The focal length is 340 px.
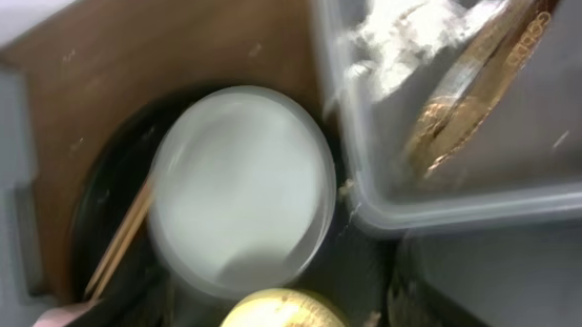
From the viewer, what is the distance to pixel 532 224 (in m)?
0.248

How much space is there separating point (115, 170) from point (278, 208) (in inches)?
8.23

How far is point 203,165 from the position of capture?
34.8cm

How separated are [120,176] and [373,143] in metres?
0.286

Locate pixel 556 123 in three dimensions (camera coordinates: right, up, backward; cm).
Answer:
(19.1, 2.9, -25.0)

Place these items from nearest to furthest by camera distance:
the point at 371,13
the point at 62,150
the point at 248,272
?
the point at 371,13
the point at 248,272
the point at 62,150

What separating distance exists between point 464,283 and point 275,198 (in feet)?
0.545

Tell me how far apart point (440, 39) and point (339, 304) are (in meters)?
0.234

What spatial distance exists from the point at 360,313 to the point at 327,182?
0.370ft

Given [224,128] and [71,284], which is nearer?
[224,128]

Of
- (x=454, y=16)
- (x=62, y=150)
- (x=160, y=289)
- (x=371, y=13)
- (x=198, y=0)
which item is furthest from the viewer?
(x=62, y=150)

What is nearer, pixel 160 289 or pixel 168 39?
pixel 160 289

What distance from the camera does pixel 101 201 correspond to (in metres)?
0.392

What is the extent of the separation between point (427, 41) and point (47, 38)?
0.489 metres

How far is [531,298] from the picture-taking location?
0.246 m

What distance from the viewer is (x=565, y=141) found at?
247 mm

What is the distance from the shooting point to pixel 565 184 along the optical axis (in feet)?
0.800

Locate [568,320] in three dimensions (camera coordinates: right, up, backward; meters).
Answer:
(0.188, -0.106, -0.238)

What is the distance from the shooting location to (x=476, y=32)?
26.6 cm

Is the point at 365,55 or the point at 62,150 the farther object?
the point at 62,150

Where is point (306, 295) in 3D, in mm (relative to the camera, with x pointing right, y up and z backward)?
(12, -109, -284)

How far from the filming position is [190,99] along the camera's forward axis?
34.7 centimetres

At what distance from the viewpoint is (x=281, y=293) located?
285mm
